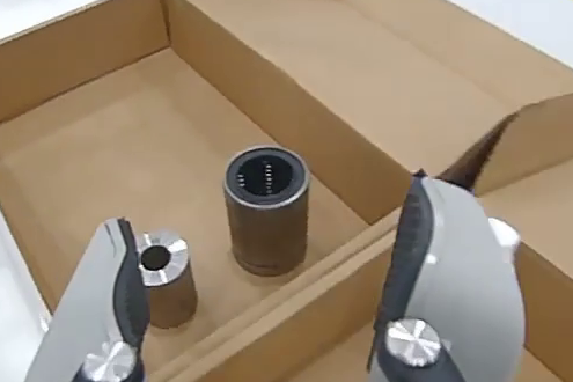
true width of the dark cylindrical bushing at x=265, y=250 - 5 cm
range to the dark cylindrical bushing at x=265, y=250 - 35 cm
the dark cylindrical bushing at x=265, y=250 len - 8 cm
